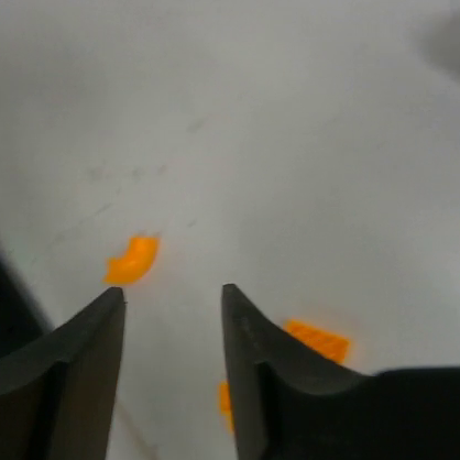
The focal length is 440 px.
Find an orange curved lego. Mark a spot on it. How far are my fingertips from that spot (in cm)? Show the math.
Where the fingertips would meet: at (172, 294), depth ~ 14.9 cm
Orange curved lego: at (126, 269), depth ~ 27.2 cm
Forward = object depth - fingertip depth = 27.2 - 14.9 = 12.3 cm
Right of the fingertips ~ -3.4 cm
Down from the fingertips ~ 0.0 cm
Total distance = sqrt(forward**2 + right**2 + down**2) = sqrt(12.3**2 + (-3.4)**2 + 0.0**2) = 12.8 cm
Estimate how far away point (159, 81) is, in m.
0.300
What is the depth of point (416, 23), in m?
0.237
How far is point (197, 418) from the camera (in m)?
0.241
